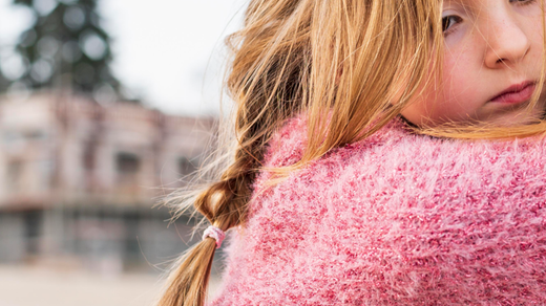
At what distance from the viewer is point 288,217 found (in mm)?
1056

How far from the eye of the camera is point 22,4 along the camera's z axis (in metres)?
46.1

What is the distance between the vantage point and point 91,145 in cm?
3802

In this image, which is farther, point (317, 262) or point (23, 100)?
point (23, 100)

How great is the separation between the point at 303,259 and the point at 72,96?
1540 inches

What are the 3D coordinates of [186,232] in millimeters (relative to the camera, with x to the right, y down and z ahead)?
(-139, 128, 1416)

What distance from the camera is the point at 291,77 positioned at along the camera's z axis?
1.29 metres

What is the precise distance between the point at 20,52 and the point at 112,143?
10.3m

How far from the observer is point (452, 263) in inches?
34.2

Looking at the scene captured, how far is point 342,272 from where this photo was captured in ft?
3.07

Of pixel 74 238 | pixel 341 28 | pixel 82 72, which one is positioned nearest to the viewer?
pixel 341 28

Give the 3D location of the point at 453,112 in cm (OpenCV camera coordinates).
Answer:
(25, -6, 118)

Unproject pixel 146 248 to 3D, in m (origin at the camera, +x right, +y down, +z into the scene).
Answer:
(-4.75, 3.62, 33.28)

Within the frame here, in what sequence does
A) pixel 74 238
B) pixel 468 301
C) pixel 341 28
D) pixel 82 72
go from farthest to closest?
1. pixel 82 72
2. pixel 74 238
3. pixel 341 28
4. pixel 468 301

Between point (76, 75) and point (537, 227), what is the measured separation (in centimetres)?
4441

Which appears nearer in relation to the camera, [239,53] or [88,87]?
[239,53]

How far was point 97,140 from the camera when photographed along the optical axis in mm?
38115

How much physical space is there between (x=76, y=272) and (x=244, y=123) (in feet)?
103

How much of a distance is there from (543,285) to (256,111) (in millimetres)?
562

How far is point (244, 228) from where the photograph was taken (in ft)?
3.89

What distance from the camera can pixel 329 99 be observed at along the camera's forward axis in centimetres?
112

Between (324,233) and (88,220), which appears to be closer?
(324,233)

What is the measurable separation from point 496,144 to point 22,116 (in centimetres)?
3891
